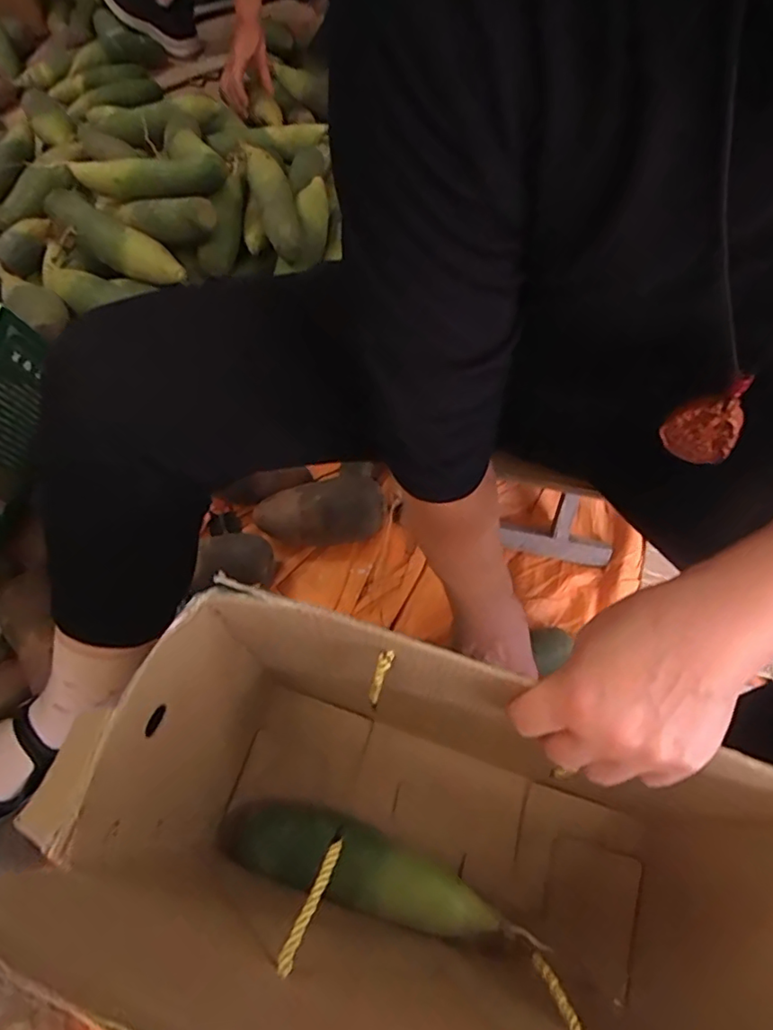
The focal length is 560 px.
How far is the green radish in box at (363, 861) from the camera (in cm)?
44.2
